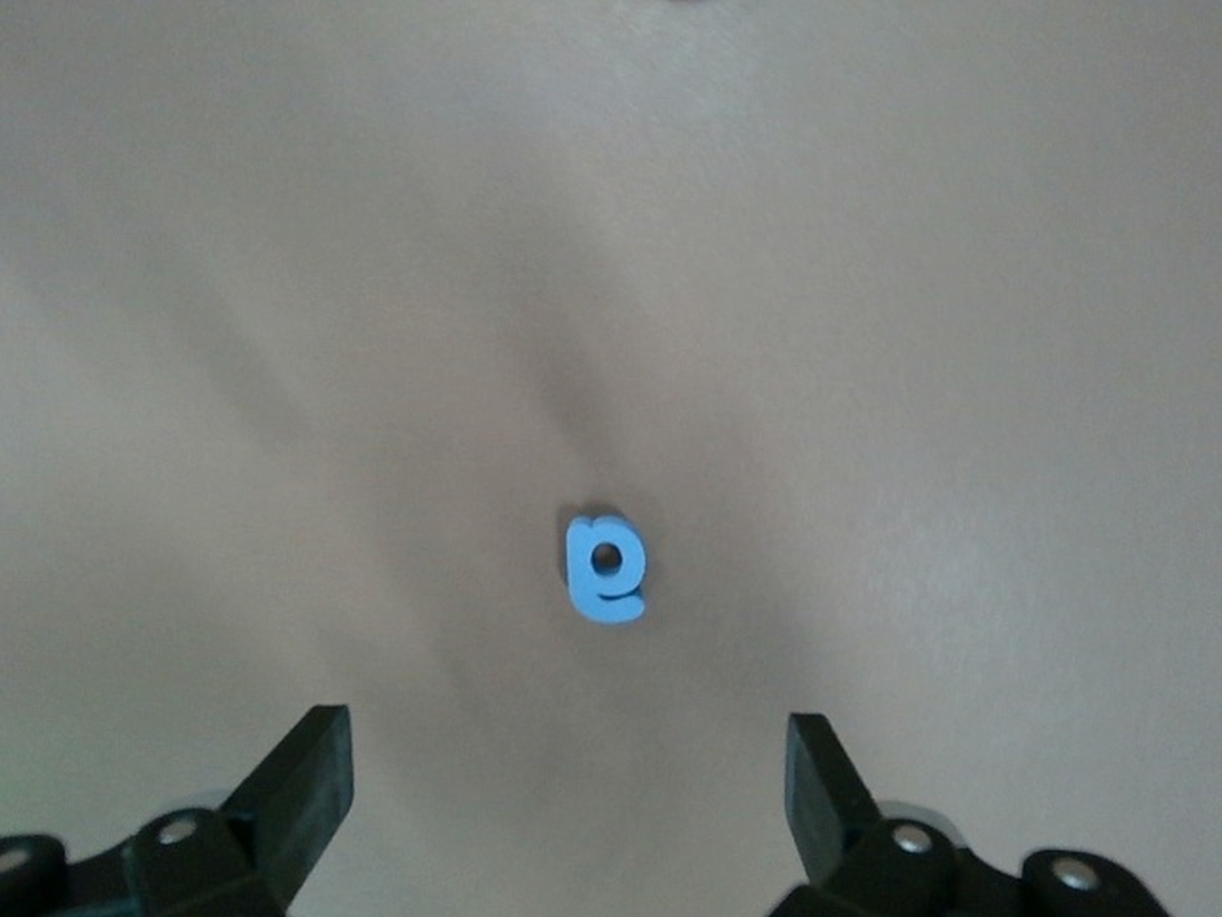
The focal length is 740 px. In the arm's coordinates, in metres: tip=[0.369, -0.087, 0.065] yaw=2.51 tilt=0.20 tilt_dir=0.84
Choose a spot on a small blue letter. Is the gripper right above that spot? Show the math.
Small blue letter: pixel (604, 591)
Spot straight below the gripper: (587, 608)
Offset right in the image: about 0.006 m
Offset up in the image: about 0.006 m
Image right, in the arm's axes = (cos(yaw), sin(yaw)) = (cos(2.51), sin(2.51)) = (-0.807, 0.590)
Image up, in the arm's axes = (-sin(yaw), cos(yaw)) = (-0.590, -0.807)
Move = offset right * image right + offset up * image up = 0.006 * (-0.807, 0.590) + 0.006 * (-0.590, -0.807) = (-0.008, -0.001) m
Goal = tip + move = (0.369, -0.087) + (-0.008, -0.001) = (0.361, -0.088) m
Distance to move = sqrt((-0.008)^2 + (-0.001)^2) = 0.008 m
Lined up (within 0.02 m)? 0.008 < 0.02, so yes
